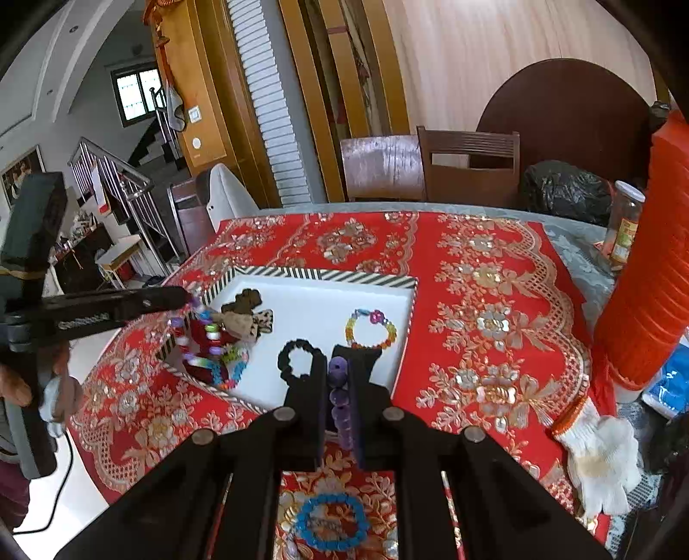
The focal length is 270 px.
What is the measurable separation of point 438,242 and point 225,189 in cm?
90.6

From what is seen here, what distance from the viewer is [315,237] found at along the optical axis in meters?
0.57

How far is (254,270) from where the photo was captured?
0.45 m

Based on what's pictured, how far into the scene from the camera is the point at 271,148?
113.1cm

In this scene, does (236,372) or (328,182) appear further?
(328,182)

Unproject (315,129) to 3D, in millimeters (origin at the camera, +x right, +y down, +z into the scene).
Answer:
(-76, -731, 1000)

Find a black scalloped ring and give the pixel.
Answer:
(297, 360)

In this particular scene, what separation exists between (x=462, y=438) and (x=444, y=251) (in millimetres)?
426

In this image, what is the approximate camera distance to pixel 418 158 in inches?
33.72

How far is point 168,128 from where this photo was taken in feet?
8.70

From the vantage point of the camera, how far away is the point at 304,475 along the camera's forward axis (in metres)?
0.21

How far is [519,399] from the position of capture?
0.21 meters

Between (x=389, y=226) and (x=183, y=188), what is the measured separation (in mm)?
1064

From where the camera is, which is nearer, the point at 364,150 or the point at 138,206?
the point at 364,150

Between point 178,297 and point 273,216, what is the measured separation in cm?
54.8

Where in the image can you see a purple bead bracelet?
(338, 390)

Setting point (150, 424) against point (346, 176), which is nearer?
point (150, 424)

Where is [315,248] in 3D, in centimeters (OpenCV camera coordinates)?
(-3.5, -9.5, 53.1)

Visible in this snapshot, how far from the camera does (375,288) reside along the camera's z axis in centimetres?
37.6
